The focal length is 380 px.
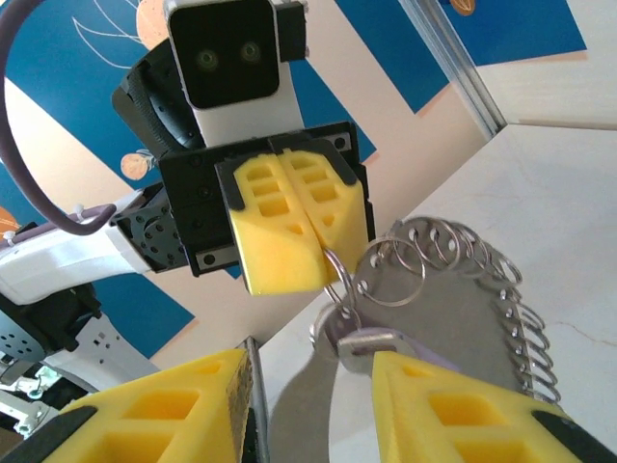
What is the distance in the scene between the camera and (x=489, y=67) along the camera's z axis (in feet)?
2.37

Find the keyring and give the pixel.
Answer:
[346,280]

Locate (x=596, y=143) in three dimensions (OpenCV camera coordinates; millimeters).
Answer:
(441, -134, 570)

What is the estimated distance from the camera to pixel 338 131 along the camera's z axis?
19.7cm

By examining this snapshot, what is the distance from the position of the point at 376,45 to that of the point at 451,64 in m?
0.16

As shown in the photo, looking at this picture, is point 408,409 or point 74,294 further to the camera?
point 74,294

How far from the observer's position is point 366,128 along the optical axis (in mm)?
787

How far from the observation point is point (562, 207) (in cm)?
52.7

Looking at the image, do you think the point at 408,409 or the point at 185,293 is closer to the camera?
the point at 408,409

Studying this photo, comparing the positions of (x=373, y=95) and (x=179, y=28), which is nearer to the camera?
(x=179, y=28)

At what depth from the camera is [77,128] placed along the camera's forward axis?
0.68m

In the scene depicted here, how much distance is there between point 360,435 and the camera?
48.8 centimetres

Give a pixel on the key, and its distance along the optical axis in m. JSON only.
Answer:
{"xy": [371, 340], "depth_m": 0.122}

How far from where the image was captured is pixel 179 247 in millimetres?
292

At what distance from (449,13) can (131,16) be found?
1.877 ft

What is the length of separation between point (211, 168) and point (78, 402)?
12.4cm

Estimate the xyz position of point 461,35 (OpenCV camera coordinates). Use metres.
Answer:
(0.297, -0.376, 0.720)

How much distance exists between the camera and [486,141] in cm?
85.3

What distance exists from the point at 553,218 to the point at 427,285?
0.49 m
